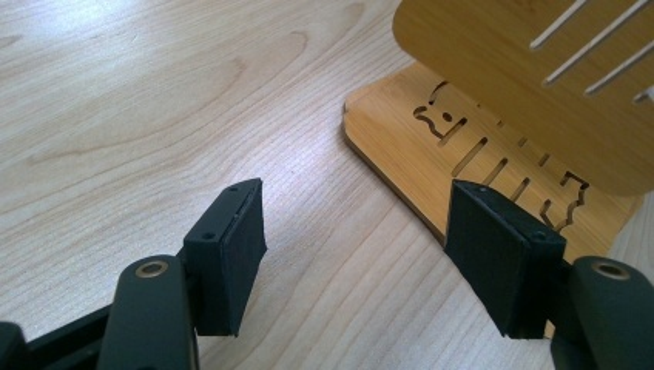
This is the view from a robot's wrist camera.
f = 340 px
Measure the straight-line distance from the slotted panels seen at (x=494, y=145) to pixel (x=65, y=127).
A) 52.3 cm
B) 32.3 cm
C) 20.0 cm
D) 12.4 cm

C

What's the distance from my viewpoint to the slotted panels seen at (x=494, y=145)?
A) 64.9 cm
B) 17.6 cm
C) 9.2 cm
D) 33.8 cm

B

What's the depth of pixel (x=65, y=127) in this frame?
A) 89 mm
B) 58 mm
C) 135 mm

C

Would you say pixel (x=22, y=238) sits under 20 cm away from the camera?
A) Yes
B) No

A

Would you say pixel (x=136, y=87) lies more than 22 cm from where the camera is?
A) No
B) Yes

A

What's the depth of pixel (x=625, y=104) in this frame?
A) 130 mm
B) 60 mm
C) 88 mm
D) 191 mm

A

